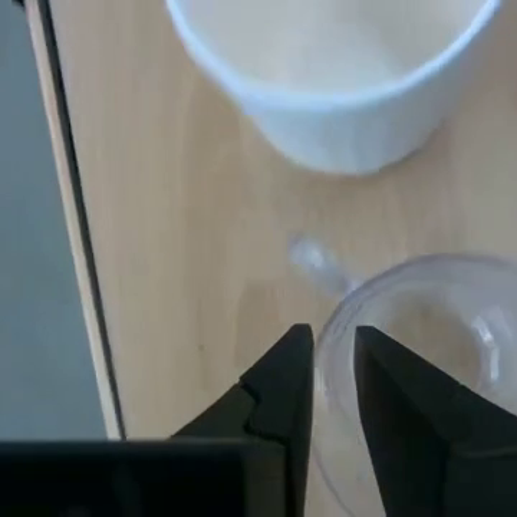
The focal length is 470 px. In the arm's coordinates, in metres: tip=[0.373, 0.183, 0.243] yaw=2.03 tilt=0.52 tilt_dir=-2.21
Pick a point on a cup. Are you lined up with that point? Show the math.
Cup: pixel (342, 71)
Spot straight below the gripper: (368, 331)
Error right in the image ≈ -0.009 m
Error up in the image ≈ 0.110 m
Image right, in the arm's axes = (cos(yaw), sin(yaw)) = (cos(2.03), sin(2.03)) = (-0.443, 0.896)
Image up, in the arm's axes = (-sin(yaw), cos(yaw)) = (-0.896, -0.443)
Move = error right × image right + error up × image up = -0.009 × (-0.443, 0.896) + 0.110 × (-0.896, -0.443) = (-0.095, -0.057) m
Target = tip + move = (0.373, 0.183) + (-0.095, -0.057) = (0.278, 0.126) m
Distance to move = √((-0.095)² + (-0.057)²) = 0.111 m
Lined up (within 0.02 m)? 0.111 ≥ 0.02, so no
